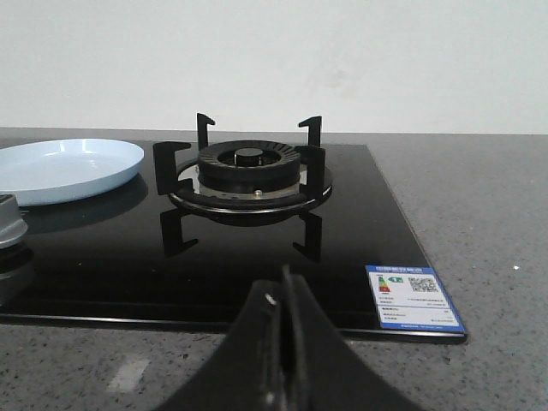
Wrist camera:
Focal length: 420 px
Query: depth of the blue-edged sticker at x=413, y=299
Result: 26.1 cm.
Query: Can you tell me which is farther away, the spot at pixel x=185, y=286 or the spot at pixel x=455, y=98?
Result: The spot at pixel x=455, y=98.
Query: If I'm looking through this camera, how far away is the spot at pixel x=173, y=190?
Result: 39.8 cm.
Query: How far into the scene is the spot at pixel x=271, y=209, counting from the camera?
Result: 37.8 cm.
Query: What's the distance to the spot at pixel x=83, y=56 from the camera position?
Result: 69.5 cm.
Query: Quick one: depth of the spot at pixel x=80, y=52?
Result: 69.3 cm.
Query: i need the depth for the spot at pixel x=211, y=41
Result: 67.2 cm.
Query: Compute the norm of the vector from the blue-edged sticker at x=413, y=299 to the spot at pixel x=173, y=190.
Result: 23.6 cm.
